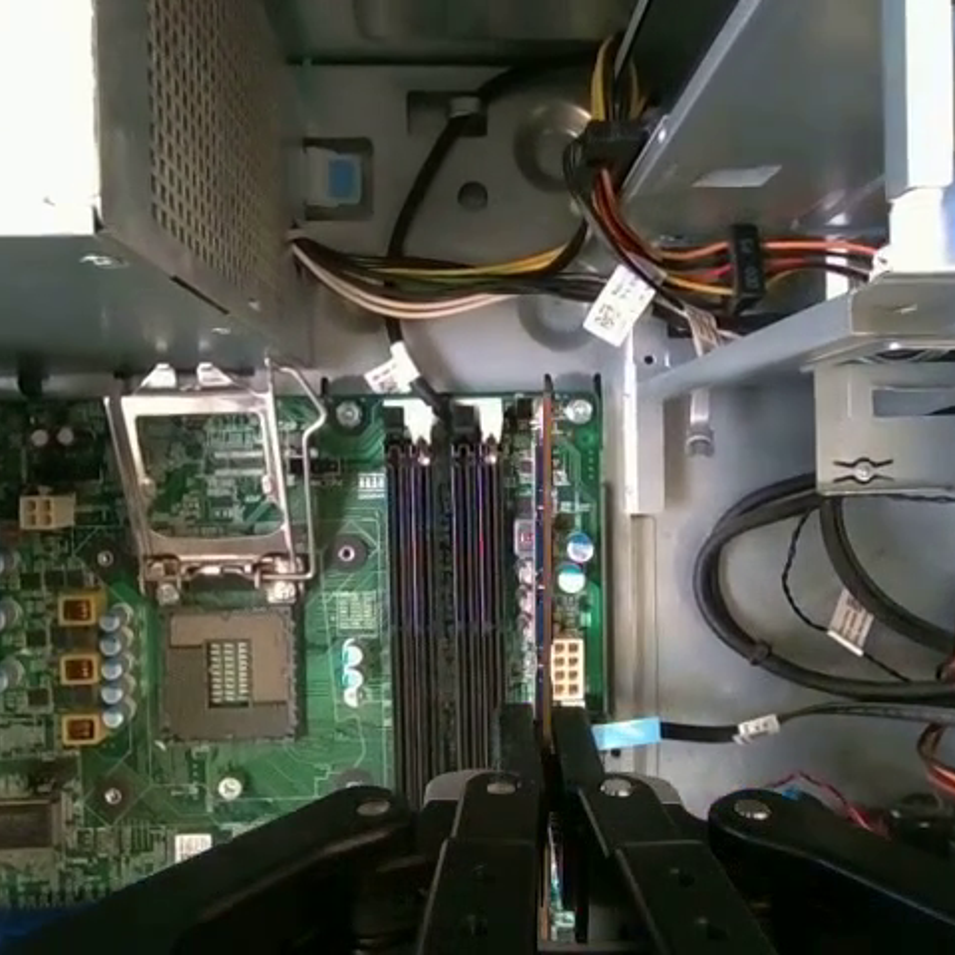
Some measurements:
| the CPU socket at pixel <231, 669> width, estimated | 4.0 centimeters |
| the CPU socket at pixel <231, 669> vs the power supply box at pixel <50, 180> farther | The CPU socket |
